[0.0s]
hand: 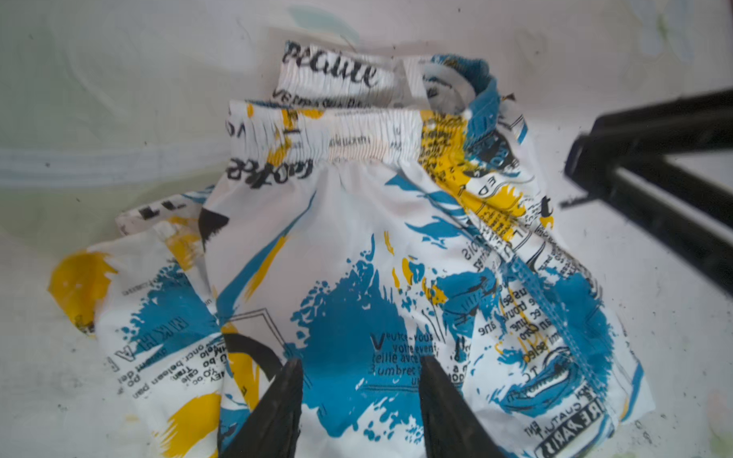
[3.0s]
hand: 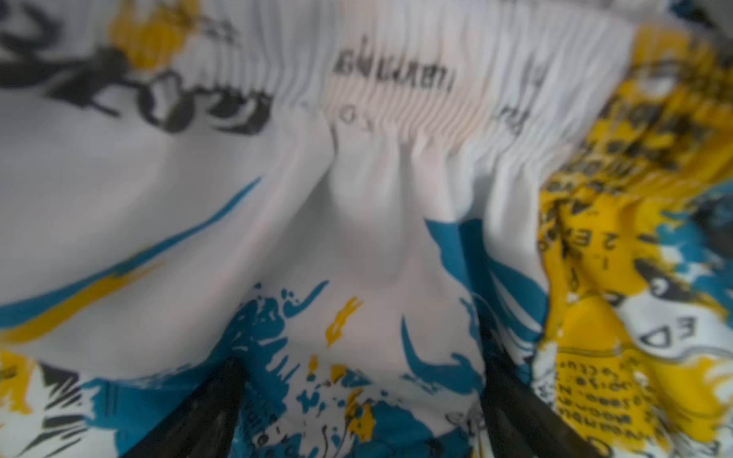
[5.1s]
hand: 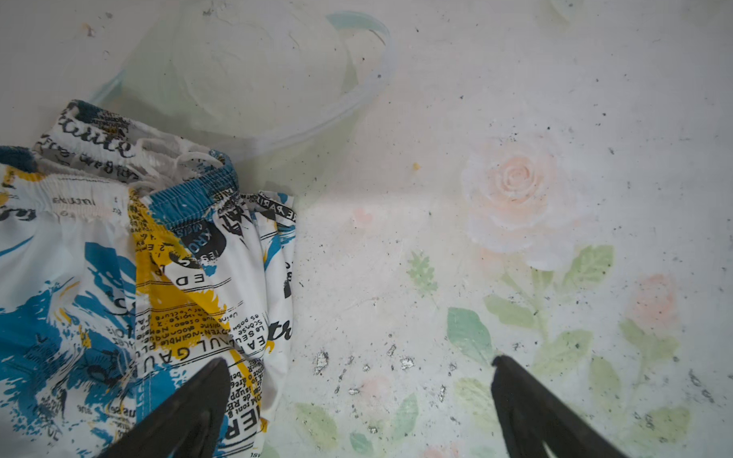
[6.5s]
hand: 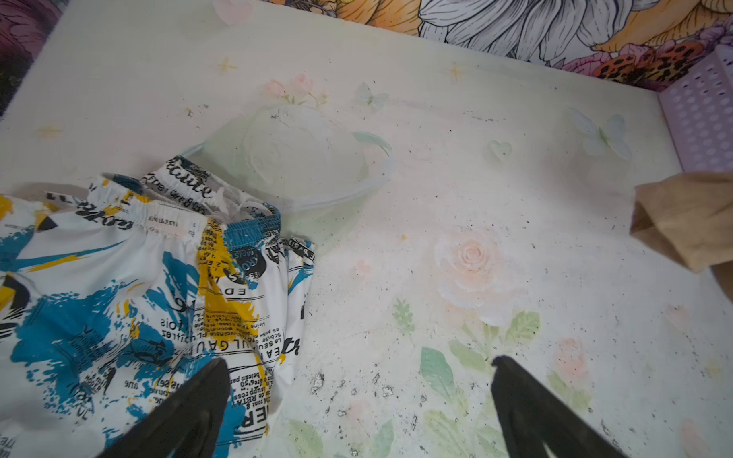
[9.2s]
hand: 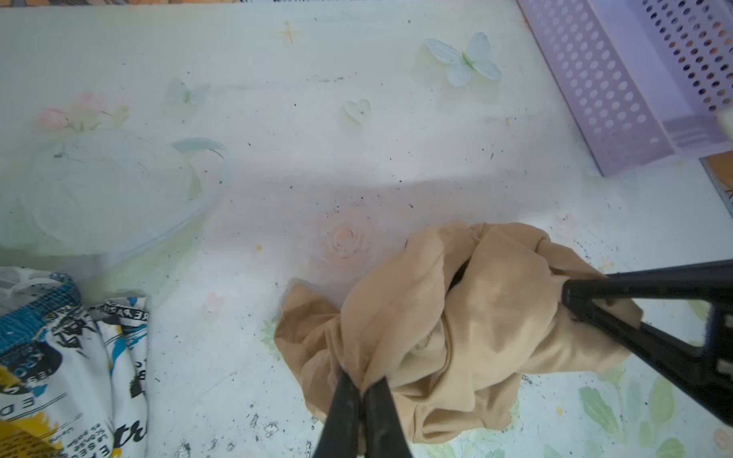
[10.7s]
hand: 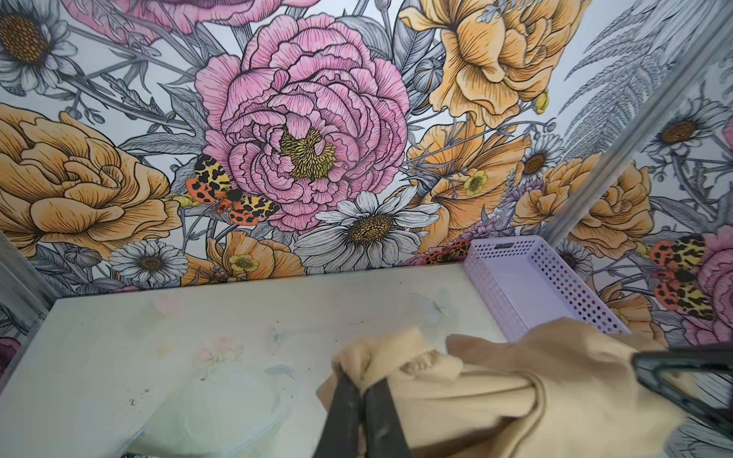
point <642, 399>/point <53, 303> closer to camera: point <642, 399>
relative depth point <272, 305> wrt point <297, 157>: 12.5 centimetres
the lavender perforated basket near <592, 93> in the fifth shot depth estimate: 36.3 centimetres
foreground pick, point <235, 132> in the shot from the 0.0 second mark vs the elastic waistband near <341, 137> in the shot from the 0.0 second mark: point <235, 132> in the shot from the 0.0 second mark
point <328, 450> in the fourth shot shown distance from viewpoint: 25.3 centimetres
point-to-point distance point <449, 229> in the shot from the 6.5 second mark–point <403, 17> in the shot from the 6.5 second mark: 31.8 centimetres
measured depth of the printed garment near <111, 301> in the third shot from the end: 22.8 centimetres
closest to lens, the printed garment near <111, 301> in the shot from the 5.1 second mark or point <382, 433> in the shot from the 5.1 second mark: the printed garment near <111, 301> in the shot from the 5.1 second mark
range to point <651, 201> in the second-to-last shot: 38.3 centimetres
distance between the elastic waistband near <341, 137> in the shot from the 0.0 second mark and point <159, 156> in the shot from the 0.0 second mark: 11.0 centimetres
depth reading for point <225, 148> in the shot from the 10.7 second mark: 42.4 centimetres
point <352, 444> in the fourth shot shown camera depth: 25.8 centimetres
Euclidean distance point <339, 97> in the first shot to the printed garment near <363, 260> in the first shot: 9.1 centimetres
